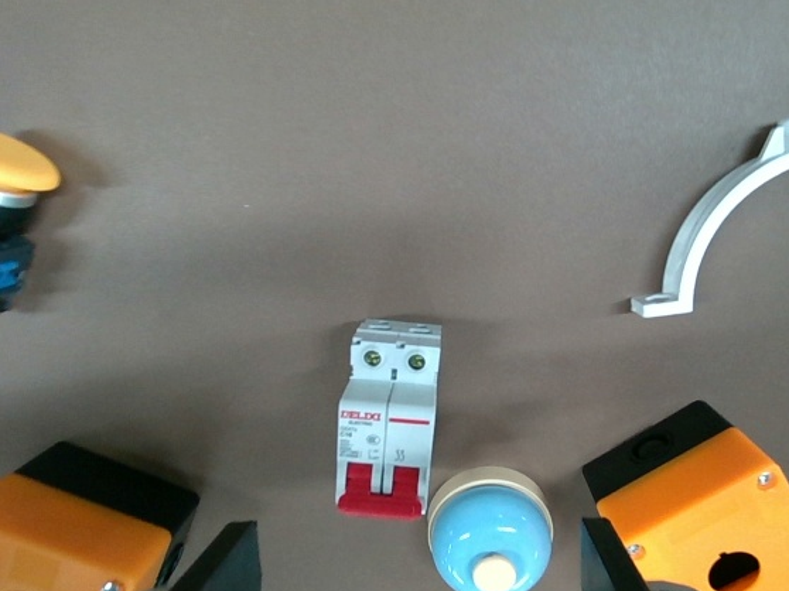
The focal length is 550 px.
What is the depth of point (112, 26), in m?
0.222
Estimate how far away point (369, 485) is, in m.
0.206
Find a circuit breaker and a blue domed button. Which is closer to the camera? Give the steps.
Circuit breaker: at (389, 413), depth ~ 20.0 cm
Blue domed button: at (488, 536), depth ~ 24.8 cm
Compare the depths: 20.0 < 24.8
Closer to the camera: circuit breaker
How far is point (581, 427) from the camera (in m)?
0.272
